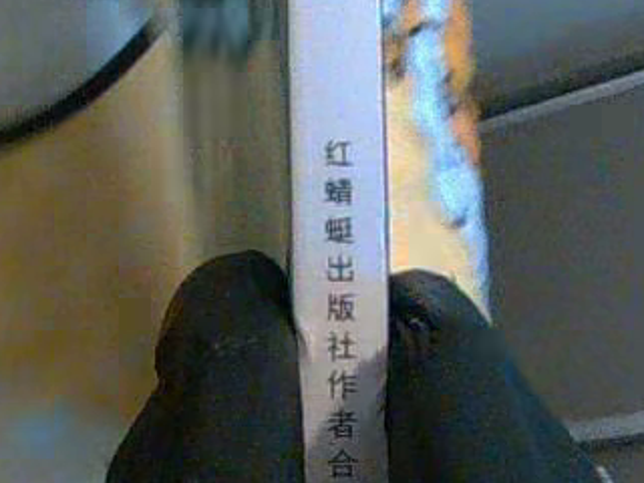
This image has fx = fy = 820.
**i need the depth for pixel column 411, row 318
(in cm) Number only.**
8

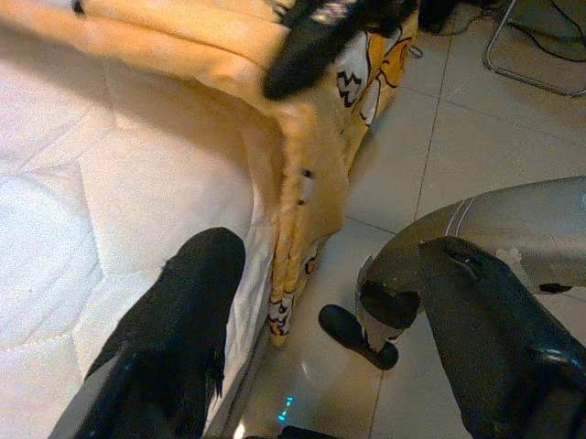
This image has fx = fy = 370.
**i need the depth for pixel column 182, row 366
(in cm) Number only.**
6

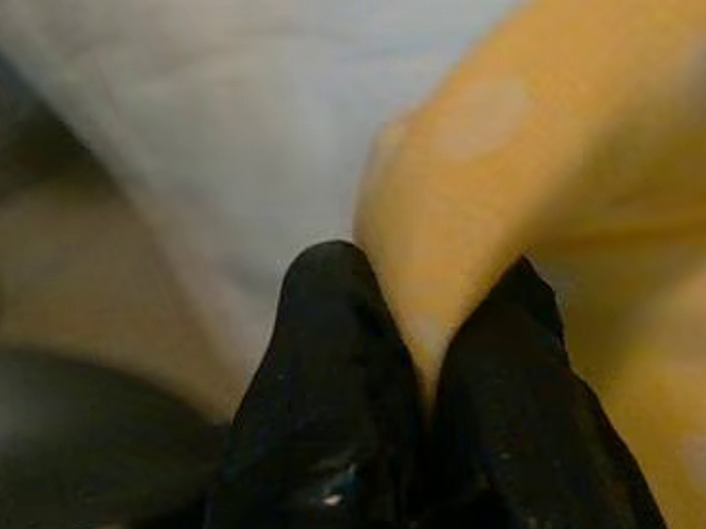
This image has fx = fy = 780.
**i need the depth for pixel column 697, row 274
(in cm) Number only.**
10

